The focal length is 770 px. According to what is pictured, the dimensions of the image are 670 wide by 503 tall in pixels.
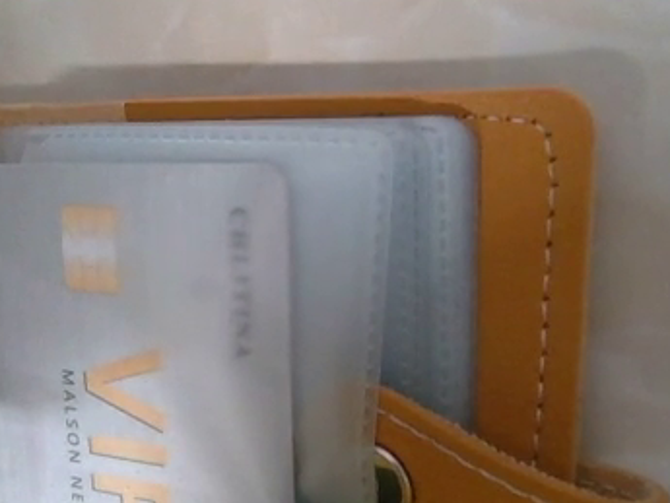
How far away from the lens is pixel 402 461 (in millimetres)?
84

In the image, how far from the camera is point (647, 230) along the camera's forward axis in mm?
82

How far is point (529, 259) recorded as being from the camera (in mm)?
81

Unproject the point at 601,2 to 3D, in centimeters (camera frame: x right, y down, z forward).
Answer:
(2.8, -2.6, 8.2)

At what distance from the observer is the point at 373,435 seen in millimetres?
85

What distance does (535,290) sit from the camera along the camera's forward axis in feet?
0.266

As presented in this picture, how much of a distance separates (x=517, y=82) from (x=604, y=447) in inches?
1.65

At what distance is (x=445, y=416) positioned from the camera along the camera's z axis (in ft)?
0.272

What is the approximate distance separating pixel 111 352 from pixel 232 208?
26 millimetres

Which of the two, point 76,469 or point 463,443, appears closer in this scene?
point 463,443

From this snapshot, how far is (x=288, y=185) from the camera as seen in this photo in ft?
0.278

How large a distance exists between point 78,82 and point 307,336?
55 mm

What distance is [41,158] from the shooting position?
0.325 feet

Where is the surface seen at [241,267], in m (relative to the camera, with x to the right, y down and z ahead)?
(-0.011, 0.002, 0.087)

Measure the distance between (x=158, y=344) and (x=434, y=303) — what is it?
34mm

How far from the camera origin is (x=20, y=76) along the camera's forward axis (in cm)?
11.7

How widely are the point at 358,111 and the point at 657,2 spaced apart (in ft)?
0.110

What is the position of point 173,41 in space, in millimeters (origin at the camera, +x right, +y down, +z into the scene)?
(-22, -28, 105)

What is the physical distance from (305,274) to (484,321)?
20 mm
